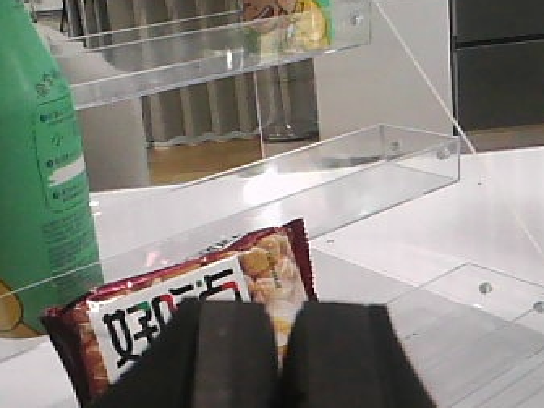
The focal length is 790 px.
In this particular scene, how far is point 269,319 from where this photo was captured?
115 mm

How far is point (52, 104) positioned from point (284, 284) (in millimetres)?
145

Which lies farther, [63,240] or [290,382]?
[63,240]

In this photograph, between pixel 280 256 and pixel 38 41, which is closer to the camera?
pixel 38 41

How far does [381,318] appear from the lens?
0.373ft

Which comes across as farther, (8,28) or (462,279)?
(462,279)

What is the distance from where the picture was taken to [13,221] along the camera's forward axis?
14.50 inches

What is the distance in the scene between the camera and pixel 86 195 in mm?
396

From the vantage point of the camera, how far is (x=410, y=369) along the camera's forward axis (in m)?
0.101

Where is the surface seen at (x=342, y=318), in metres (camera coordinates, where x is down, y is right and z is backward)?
(0.016, 0.010, -0.112)

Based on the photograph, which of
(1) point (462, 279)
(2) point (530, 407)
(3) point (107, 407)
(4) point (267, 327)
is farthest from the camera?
(1) point (462, 279)

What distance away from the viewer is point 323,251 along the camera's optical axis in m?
0.711

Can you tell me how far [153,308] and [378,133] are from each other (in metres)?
0.216

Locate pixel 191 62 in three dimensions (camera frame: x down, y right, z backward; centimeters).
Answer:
(-8.8, -5.0, -49.0)

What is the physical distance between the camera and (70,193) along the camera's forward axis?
1.247ft

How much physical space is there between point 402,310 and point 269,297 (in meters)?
0.214

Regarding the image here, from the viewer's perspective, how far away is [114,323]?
0.357 m

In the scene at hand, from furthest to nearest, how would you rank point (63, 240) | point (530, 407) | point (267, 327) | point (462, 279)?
point (462, 279), point (530, 407), point (63, 240), point (267, 327)

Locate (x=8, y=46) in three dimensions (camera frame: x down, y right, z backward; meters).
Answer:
(-0.071, -0.117, -0.356)

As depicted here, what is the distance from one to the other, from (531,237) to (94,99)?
1.346 ft

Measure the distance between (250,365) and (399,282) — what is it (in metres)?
0.542

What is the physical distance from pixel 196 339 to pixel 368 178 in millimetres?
408

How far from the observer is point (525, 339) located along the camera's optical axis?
1.742ft
